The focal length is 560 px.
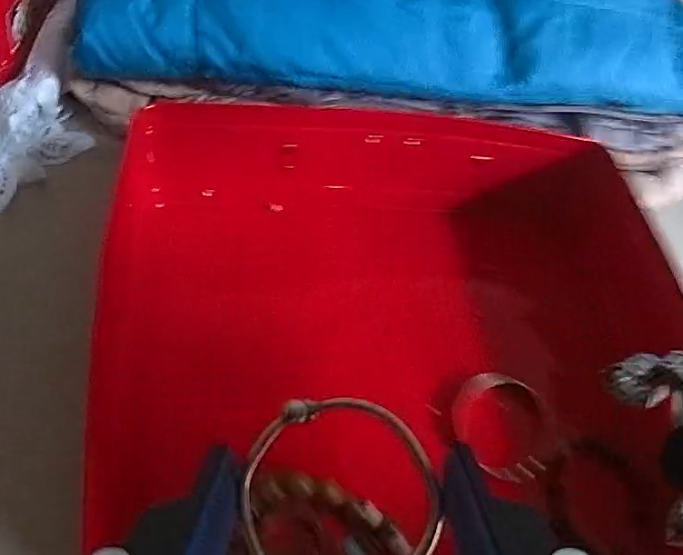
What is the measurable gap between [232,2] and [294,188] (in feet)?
0.359

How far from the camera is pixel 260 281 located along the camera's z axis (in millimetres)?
271

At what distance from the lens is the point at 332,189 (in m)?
0.298

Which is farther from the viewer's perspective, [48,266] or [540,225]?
[540,225]

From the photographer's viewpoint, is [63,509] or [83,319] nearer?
[63,509]

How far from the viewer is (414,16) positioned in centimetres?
29.0

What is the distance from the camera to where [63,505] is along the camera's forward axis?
0.620 feet

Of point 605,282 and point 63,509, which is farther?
point 605,282

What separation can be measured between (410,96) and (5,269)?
9.42 inches

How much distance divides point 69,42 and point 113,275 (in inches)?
8.11

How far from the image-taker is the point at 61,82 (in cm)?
29.5

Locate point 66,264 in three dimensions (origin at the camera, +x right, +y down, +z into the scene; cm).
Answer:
(-13.7, -0.8, 25.6)

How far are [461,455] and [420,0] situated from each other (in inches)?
10.53

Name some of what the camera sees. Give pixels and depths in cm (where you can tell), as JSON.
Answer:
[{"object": "wide silver cuff", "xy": [498, 431], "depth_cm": 24.5}, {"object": "big round bangle", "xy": [343, 504]}, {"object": "red tray", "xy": [302, 272], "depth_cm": 27.8}, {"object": "dark beaded ring", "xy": [598, 490]}]

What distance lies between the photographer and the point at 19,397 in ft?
0.693

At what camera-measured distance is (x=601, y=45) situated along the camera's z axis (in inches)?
12.06

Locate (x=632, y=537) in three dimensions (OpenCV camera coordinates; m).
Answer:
(0.141, 0.122, 0.221)

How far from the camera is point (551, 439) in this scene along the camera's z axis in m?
0.246
